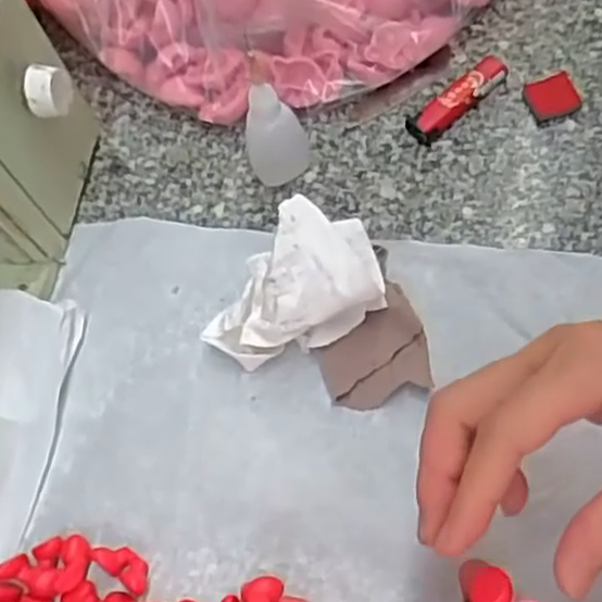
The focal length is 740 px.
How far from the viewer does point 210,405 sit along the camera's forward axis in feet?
1.310

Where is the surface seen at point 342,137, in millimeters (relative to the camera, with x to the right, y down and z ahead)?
(28, -101, 476)

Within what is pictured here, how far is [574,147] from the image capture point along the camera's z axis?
0.441m

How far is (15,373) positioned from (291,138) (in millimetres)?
197

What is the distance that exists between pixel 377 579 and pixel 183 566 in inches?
3.71

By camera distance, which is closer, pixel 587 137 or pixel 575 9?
pixel 587 137

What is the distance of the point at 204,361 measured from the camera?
413mm

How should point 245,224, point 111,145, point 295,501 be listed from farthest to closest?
point 111,145 → point 245,224 → point 295,501

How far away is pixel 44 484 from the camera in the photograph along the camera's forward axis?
15.58 inches

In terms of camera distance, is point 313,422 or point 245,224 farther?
point 245,224

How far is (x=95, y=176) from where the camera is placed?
1.623ft

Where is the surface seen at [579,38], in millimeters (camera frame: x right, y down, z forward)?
(184, -173, 482)

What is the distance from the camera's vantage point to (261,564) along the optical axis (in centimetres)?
35.5

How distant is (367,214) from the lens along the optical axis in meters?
0.445

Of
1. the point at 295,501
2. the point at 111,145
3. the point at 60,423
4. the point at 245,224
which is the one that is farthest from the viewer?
the point at 111,145

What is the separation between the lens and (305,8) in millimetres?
466

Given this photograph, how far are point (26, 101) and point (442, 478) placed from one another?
30.0 centimetres

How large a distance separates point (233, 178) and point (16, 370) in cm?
16.5

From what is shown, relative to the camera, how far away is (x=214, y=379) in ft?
1.335

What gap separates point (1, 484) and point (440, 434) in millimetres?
247

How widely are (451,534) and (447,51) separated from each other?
360 mm

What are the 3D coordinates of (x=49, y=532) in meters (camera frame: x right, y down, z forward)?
(-0.122, 0.115, 0.382)

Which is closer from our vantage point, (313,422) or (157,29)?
(313,422)
